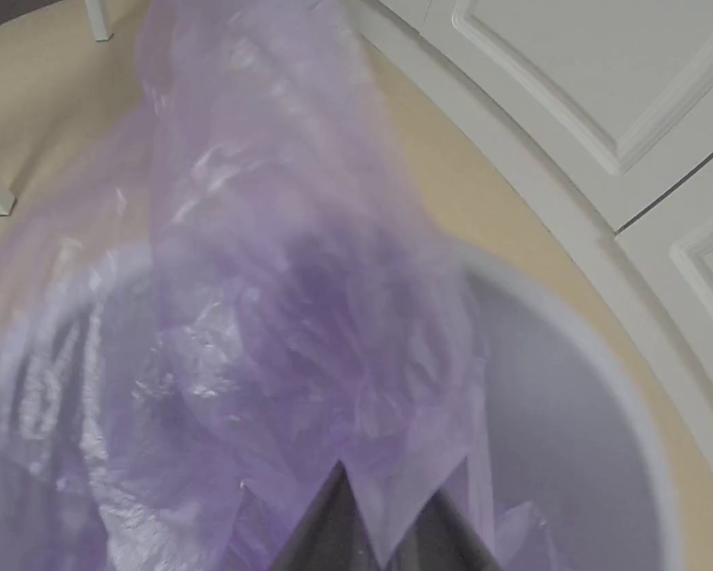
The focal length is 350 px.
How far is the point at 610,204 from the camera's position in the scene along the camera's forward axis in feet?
1.140

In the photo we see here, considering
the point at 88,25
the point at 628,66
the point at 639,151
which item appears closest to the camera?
the point at 628,66

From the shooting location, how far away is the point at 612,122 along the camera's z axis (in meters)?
0.302

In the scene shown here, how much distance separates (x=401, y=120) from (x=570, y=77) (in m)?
0.241

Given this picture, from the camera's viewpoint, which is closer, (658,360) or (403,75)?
(658,360)

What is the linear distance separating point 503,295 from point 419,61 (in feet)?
1.731

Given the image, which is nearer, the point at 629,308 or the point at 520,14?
the point at 520,14

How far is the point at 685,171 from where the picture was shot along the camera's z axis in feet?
0.842

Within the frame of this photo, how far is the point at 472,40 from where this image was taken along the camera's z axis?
393mm

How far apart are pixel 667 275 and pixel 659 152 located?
14.1cm

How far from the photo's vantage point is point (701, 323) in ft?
0.981

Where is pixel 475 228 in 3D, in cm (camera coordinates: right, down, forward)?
(14.9, -7.0, 42.4)

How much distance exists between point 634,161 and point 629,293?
0.169 meters

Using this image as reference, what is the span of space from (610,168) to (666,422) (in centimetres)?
34.4

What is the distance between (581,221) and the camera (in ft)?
1.298

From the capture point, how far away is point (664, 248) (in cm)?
30.9

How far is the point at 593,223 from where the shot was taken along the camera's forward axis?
1.255 feet

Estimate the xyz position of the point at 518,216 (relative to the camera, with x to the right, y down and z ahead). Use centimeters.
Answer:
(22.2, -9.2, 45.1)

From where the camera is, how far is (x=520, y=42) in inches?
13.47

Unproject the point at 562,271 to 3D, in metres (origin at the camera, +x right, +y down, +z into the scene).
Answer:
(0.273, -0.016, 0.426)

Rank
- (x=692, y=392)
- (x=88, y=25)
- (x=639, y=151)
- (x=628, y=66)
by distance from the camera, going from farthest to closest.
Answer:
(x=88, y=25), (x=692, y=392), (x=639, y=151), (x=628, y=66)

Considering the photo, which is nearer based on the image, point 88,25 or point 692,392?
point 692,392

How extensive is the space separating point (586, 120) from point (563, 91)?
0.043 meters
